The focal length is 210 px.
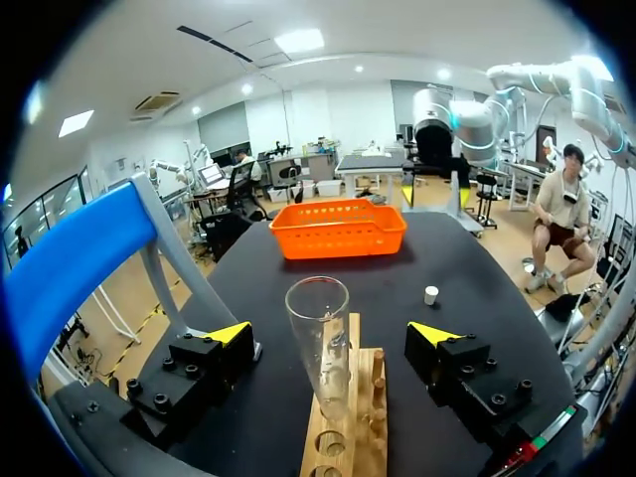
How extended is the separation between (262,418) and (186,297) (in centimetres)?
187.5

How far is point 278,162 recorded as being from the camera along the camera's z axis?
11.749 ft

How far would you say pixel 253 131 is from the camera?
459.9cm

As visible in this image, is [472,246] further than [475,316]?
Yes

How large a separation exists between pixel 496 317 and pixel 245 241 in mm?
638

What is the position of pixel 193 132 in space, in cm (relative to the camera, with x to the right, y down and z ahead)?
(-388.2, -334.6, 447.1)

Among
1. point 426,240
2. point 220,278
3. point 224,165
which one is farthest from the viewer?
point 224,165

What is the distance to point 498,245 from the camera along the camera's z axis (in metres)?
1.724

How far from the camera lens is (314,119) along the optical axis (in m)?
4.239

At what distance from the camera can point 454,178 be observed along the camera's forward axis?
6.582 feet

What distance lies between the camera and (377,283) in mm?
379

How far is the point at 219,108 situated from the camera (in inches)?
163.76

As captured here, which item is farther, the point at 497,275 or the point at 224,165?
the point at 224,165

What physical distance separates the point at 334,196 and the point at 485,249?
329.6cm

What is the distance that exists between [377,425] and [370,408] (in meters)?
0.024

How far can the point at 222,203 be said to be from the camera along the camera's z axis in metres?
2.672

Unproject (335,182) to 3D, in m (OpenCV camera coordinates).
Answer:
(0.131, -1.171, 3.600)

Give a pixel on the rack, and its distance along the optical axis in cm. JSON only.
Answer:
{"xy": [363, 418], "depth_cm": 16.4}
